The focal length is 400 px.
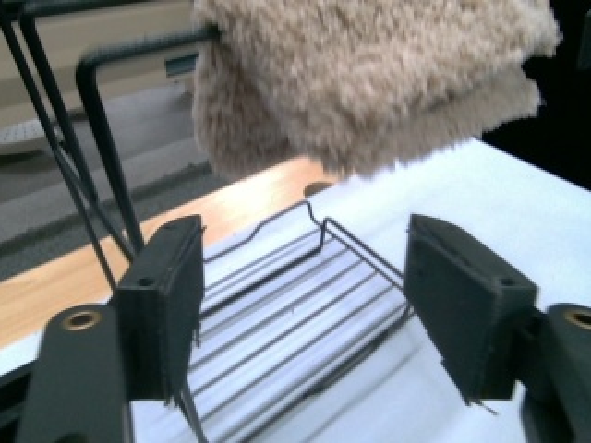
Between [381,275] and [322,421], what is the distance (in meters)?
0.16

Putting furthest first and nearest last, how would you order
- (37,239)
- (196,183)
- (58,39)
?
(196,183) → (37,239) → (58,39)

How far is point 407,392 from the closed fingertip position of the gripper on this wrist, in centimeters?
24.5

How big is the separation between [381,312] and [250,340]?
0.392 feet

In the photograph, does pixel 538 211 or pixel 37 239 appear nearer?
pixel 538 211

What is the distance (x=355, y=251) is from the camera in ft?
1.36

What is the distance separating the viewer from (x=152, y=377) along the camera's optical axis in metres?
0.07

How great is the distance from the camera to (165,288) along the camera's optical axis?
0.231 feet

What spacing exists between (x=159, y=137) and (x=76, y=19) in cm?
65.2

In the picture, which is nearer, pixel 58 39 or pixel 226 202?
pixel 226 202

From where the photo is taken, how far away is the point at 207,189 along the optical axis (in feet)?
4.79

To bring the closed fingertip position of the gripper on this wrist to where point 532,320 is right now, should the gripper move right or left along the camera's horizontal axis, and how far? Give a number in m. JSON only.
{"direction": "right", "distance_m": 0.041}

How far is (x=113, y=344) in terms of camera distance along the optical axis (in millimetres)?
60

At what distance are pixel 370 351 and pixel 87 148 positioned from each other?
1.60m

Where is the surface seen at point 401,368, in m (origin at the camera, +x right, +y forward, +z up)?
(0.083, 0.324, -0.116)

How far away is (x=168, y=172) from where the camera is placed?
1.52 metres

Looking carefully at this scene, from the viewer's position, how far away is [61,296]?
0.36 m

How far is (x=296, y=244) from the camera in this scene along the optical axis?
1.371 ft

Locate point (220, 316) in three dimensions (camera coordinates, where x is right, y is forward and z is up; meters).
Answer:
(-0.066, 0.345, -0.083)

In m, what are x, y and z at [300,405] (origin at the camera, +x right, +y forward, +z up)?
(0.003, 0.294, -0.135)

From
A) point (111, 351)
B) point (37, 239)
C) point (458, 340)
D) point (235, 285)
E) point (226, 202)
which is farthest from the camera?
point (37, 239)

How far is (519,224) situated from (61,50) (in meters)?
1.23

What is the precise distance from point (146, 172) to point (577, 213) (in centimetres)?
136.8

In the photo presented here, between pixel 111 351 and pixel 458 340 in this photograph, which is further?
pixel 458 340

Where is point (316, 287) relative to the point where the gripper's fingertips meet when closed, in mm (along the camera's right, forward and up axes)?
(19, 264, -54)

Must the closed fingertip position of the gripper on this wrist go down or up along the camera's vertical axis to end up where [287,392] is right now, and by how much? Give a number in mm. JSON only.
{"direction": "down", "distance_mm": 121}

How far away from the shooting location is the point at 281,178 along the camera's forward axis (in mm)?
532
